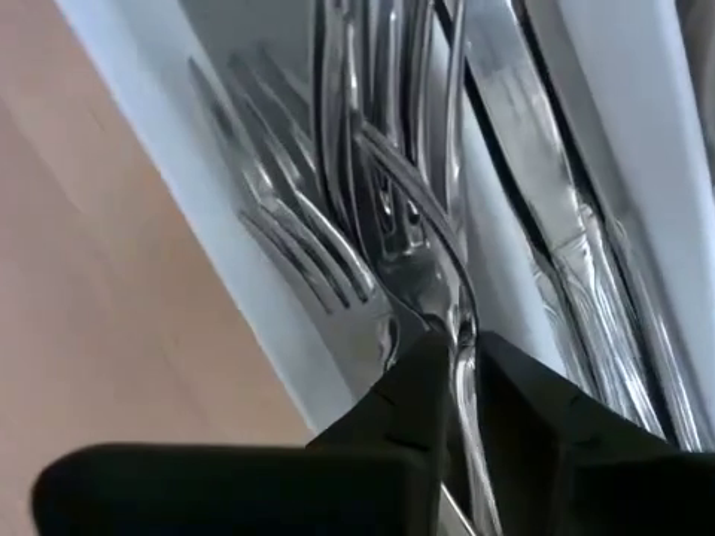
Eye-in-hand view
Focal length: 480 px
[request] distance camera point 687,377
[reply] Roughly 151 mm.
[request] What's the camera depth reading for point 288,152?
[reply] Roughly 115 mm from the viewpoint.
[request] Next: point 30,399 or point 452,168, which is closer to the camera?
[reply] Looks like point 452,168.
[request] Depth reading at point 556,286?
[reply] 133 mm, roughly.
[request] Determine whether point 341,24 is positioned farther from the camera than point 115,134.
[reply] Nope.
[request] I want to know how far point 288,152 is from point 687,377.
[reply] My estimate is 146 mm.
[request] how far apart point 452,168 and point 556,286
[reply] ~47 mm
